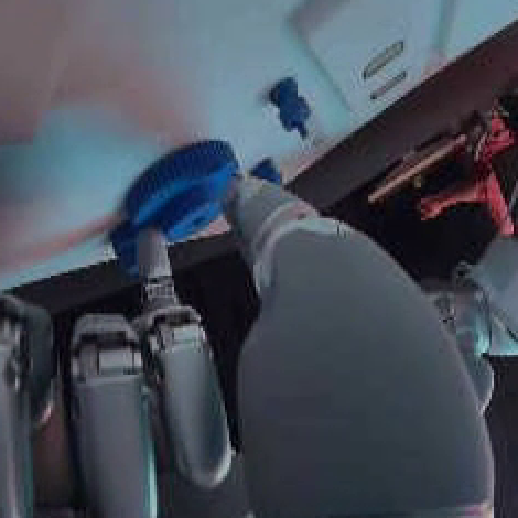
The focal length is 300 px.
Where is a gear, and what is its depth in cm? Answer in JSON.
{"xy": [177, 184], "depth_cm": 12.5}
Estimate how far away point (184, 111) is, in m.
0.101
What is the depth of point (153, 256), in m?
0.138
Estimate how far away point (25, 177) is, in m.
0.080
